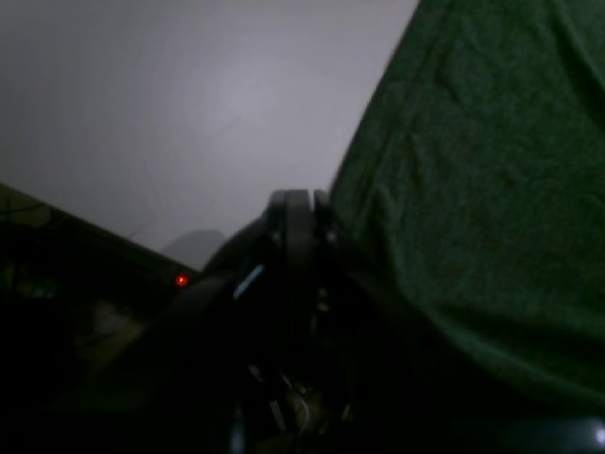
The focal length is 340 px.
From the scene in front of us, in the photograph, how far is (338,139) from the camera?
0.18m

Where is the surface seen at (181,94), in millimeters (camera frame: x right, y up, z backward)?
(-60, 65, -168)

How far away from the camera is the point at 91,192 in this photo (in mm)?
161

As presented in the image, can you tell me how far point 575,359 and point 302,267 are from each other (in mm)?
196

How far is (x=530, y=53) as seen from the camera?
7.80 inches

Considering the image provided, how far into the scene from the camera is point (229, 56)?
17.2cm

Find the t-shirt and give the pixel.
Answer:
(517,189)

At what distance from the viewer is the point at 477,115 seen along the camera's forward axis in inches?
7.64

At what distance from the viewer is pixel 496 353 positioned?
7.48 inches

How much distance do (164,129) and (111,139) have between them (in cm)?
2.5

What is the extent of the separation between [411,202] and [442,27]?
99mm

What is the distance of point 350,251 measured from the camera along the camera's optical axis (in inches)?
3.47

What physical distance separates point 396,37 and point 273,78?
0.237 ft

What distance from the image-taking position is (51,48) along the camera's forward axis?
15.9 cm

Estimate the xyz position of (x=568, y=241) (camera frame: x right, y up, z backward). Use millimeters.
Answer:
(154, -9, -199)
